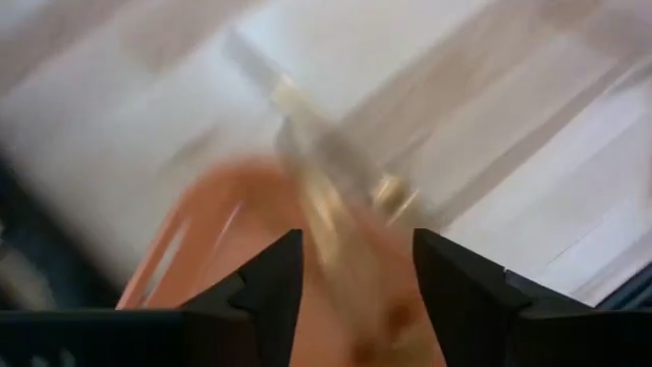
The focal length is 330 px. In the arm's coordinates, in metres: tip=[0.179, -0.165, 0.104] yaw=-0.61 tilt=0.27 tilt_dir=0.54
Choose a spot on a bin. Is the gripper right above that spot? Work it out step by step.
Bin: at (205, 245)
Where the gripper would land: (325, 198)
Offset right in the picture ≈ -0.080 m
Offset up in the picture ≈ -0.029 m
Picture right, in the arm's axes = (cos(yaw), sin(yaw)) = (cos(-0.61), sin(-0.61)) = (0.820, -0.573)
Picture up, in the arm's axes = (-sin(yaw), cos(yaw)) = (0.573, 0.820)
Move = offset right × picture right + offset up × picture up = -0.080 × (0.820, -0.573) + (-0.029) × (0.573, 0.820) = (-0.082, 0.022) m
New position = tip + move = (0.179, -0.165) + (-0.082, 0.022) = (0.097, -0.143) m
Distance to move = √((-0.082)² + 0.022²) = 0.085 m
Lined up (within 0.02 m)? 0.085 ≥ 0.02, so no
